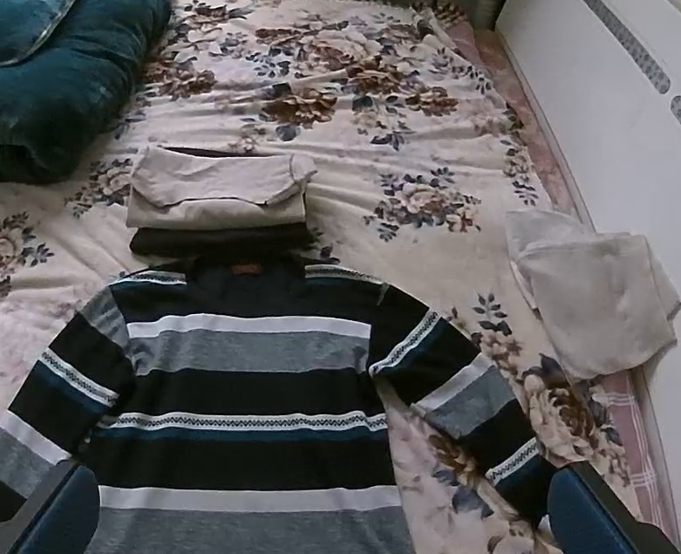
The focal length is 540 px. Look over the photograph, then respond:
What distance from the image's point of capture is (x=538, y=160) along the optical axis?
4.143 feet

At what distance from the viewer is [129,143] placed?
3.638ft

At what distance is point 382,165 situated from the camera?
44.66 inches

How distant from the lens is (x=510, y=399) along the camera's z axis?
0.825 meters

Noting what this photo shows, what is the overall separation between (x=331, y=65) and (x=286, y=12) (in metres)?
0.346

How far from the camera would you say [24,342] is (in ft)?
2.600

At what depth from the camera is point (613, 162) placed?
1100mm

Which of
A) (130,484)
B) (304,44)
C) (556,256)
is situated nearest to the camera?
(130,484)

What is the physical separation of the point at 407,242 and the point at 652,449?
0.615 m

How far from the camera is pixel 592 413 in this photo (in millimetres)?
852

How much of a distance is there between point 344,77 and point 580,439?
102.2cm

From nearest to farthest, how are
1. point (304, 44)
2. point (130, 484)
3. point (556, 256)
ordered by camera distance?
point (130, 484) < point (556, 256) < point (304, 44)

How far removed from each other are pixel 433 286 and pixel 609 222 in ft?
1.578

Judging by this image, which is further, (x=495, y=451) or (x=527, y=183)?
(x=527, y=183)

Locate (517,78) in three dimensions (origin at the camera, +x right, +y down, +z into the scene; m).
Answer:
(0.550, -0.624, 1.524)

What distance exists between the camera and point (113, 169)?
3.461 feet

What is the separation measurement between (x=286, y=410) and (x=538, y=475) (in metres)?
0.408

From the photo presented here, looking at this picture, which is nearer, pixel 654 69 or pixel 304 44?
pixel 654 69

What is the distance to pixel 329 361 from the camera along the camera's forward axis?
2.788 ft

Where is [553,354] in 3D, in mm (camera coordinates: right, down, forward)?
(383, 136, 900)

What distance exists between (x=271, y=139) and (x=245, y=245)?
12.73 inches

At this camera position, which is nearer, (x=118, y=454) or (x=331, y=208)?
(x=118, y=454)

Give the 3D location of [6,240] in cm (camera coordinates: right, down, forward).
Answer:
(-66.8, -8.1, 91.9)
